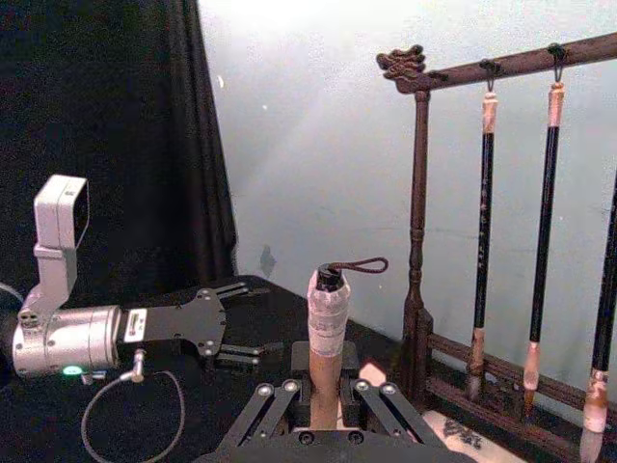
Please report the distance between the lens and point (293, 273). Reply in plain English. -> From the viewpoint of this photo, point (293, 273) is 77.4 centimetres away.
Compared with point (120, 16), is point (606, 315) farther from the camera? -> No
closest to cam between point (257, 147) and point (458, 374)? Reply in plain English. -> Of point (257, 147) and point (458, 374), the one in front from the camera's view is point (458, 374).
